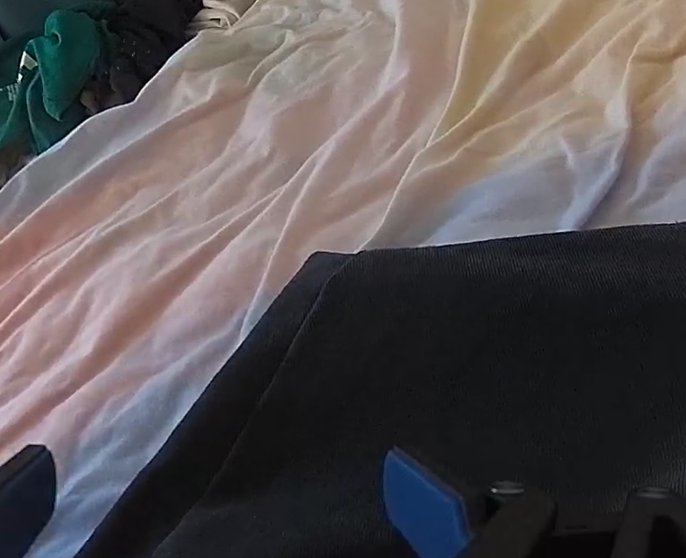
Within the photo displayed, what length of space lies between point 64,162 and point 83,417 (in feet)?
1.022

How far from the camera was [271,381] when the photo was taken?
10.39 inches

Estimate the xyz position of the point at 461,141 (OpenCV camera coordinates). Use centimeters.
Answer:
(7.1, -8.0, 38.8)

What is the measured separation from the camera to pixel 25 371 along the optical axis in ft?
1.330

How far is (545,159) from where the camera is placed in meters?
0.344

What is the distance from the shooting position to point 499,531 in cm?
8.6

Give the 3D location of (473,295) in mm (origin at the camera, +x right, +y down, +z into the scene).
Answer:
(48, 6, 246)

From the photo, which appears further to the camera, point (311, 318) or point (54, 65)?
point (54, 65)

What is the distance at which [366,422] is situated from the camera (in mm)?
238

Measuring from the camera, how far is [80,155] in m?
0.568

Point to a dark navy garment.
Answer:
(577, 361)

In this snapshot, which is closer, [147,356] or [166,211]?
[147,356]

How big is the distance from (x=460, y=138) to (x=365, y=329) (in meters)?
0.177

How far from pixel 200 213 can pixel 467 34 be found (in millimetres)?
233

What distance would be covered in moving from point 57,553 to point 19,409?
0.129 meters

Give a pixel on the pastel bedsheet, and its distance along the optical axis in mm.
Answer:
(298, 118), 496 mm

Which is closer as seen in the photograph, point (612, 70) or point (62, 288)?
point (612, 70)

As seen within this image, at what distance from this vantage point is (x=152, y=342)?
1.234 feet

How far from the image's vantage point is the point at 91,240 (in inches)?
18.77
